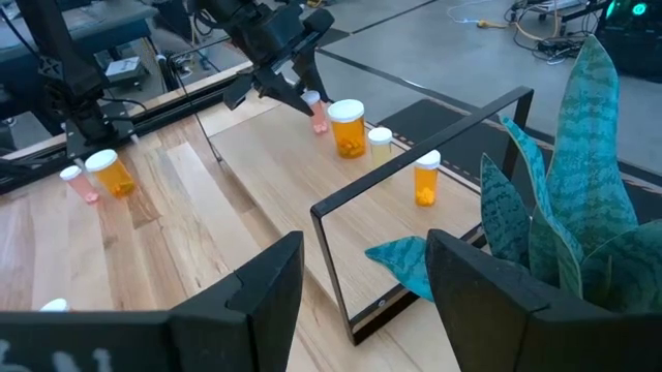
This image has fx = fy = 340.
Query: Please report the distance between the lens and the small orange bottle near x=426, y=176. I need it in centimetres.
Result: 34.7 cm
Query: Depth to the pale bottle near x=380, y=140, please. I need it in centimetres.
Result: 38.0 cm
Query: i need the depth for the small pinkish bottle near x=316, y=112
I need it in centimetres.
Result: 49.1 cm
Query: the depth at the spot at x=76, y=162 in centimetres?
Result: 63.1 cm
Query: From the pale bottle near x=380, y=140, how far is the small pinkish bottle near x=316, y=112 in centimetres?
Result: 14.8 cm
Query: How far away from the viewer does the spot at x=291, y=317 sit in centimetres?
Result: 8.6 cm
Query: What's the range from the camera to the spot at x=528, y=73 in centimetres?
Result: 239.2 cm
